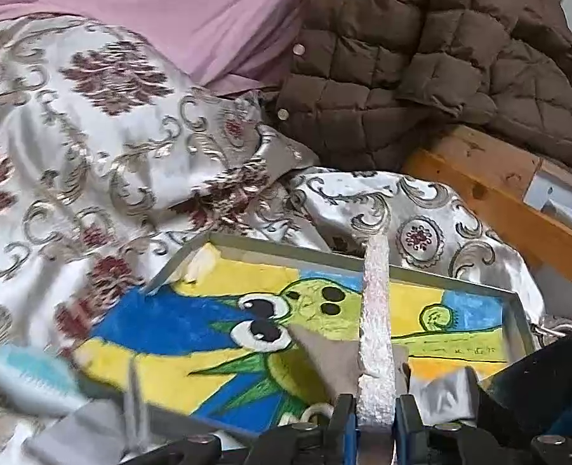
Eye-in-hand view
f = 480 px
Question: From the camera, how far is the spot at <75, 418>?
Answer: Approximately 259 mm.

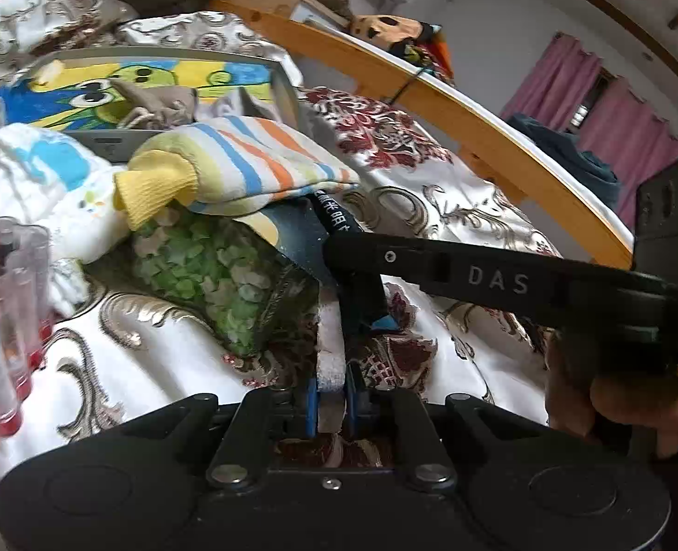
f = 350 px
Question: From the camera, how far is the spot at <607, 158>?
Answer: Approximately 2024 mm.

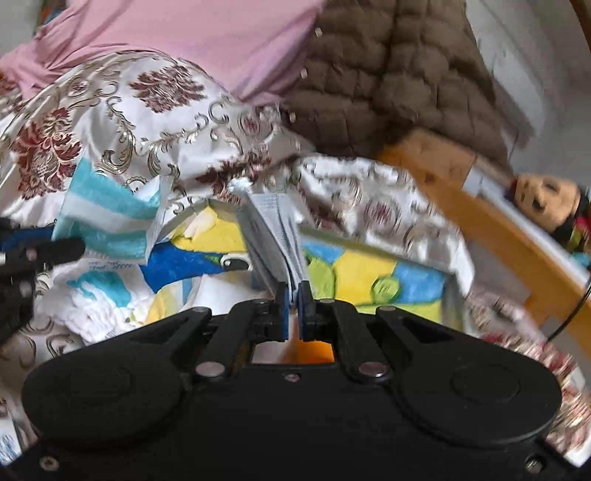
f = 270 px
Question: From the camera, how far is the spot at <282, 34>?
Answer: Approximately 743 mm.

